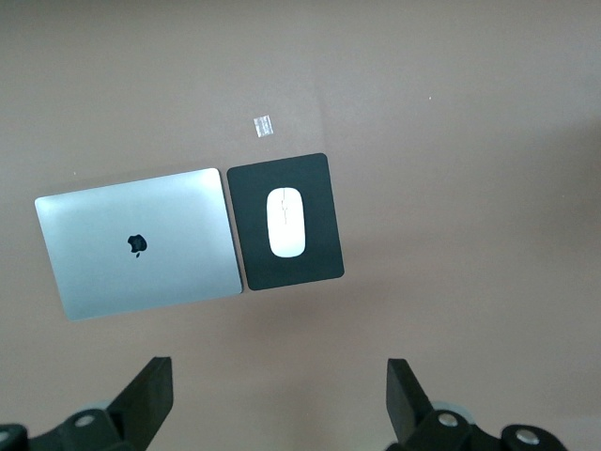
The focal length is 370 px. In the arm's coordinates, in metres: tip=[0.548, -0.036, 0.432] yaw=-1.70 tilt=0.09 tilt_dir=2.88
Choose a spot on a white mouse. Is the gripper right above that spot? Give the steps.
White mouse: pixel (285, 201)
Spot straight below the gripper: (300, 221)
Gap right in the image ~ -0.023 m
Gap up in the image ~ 0.032 m
Image right, in the arm's axes = (cos(yaw), sin(yaw)) = (cos(-1.70), sin(-1.70)) = (-0.129, -0.992)
Image up, in the arm's axes = (-sin(yaw), cos(yaw)) = (0.992, -0.129)
Move = gap right * image right + gap up * image up = -0.023 * (-0.129, -0.992) + 0.032 * (0.992, -0.129) = (0.035, 0.019) m
New position = tip + move = (0.548, -0.036) + (0.035, 0.019) = (0.583, -0.017) m
Length of the move = sqrt(0.035**2 + 0.019**2) = 0.040 m
Lined up (within 0.02 m)? 0.040 >= 0.02, so no
